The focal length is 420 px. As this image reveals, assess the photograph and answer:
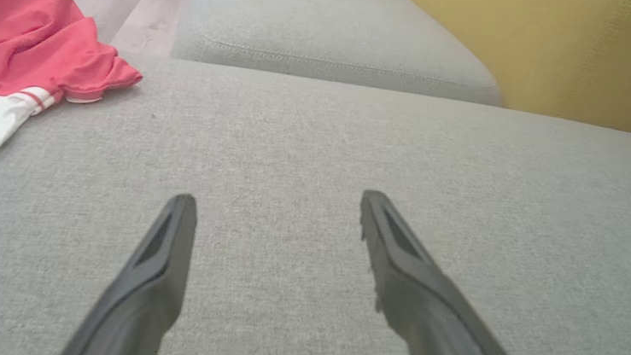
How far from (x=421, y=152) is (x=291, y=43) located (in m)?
0.352

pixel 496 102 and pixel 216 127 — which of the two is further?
pixel 496 102

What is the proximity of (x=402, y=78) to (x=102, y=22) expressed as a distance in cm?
119.1

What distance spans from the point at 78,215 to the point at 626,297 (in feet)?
1.118

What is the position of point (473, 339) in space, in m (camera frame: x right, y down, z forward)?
(0.025, 0.026, 0.069)

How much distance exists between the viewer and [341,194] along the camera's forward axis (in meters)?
0.288

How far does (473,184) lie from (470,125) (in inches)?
4.92

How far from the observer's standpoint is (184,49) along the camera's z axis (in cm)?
63.3

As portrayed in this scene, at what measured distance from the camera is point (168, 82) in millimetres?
374

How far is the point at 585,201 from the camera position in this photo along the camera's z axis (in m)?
0.358

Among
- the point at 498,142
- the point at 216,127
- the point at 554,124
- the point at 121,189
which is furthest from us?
the point at 554,124

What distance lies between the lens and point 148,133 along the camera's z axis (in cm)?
29.5

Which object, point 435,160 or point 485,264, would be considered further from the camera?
point 435,160

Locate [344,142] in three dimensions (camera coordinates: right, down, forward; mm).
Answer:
(23, -29, 346)

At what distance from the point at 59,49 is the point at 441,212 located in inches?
13.03

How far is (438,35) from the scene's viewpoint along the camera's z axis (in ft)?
2.750

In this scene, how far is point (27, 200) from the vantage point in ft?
0.726

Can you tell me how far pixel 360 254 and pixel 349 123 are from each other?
0.159 metres

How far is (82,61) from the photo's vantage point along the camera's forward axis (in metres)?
0.315

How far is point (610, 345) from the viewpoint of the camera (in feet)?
0.813

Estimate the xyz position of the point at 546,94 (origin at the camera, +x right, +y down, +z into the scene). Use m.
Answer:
(0.384, -0.139, 0.720)

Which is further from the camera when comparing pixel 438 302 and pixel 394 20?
pixel 394 20

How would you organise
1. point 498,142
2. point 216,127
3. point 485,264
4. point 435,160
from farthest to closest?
point 498,142 → point 435,160 → point 216,127 → point 485,264
